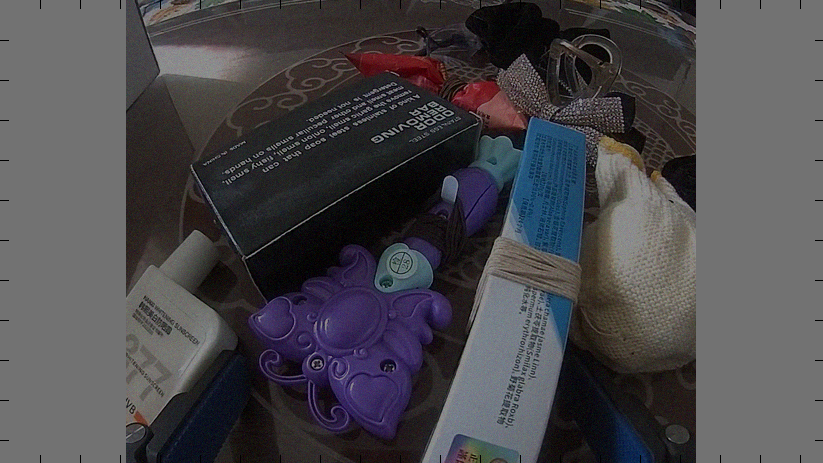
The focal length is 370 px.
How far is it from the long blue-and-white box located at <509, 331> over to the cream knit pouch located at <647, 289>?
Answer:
0.05 m.
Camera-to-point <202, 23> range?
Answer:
0.35 m.
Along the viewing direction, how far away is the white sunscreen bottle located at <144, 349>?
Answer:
0.09 m.
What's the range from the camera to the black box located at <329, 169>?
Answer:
0.12 m.
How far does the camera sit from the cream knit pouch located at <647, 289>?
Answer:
0.09 m.
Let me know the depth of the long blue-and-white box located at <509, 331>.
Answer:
0.08 m.
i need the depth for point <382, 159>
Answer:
0.12 m.
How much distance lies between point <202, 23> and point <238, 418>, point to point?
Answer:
0.46 m.
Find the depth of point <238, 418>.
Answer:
0.10 m.
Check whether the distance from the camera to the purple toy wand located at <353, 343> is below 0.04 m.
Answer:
No.
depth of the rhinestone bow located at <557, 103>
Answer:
0.18 m.
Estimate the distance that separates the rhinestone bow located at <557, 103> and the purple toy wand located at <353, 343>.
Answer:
0.16 m.
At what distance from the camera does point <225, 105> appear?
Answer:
0.21 m.
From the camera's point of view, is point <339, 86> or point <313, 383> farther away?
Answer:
Point <339, 86>.
